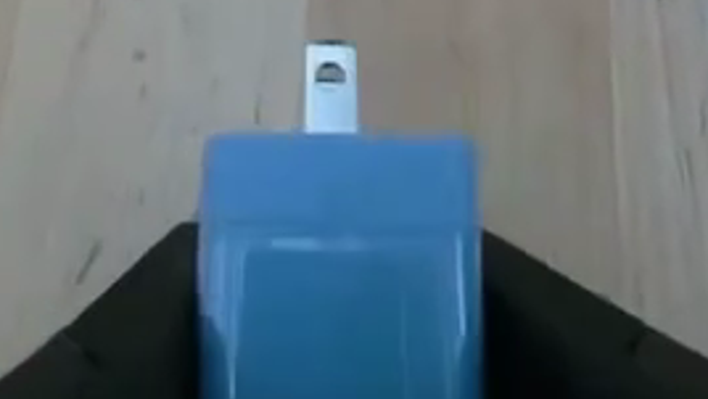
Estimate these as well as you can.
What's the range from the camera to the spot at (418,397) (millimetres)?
approximately 84 mm

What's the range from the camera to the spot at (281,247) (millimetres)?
approximately 84 mm

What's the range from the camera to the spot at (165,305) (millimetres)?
approximately 80 mm

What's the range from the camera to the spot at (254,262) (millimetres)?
approximately 84 mm

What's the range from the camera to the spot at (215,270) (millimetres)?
approximately 84 mm

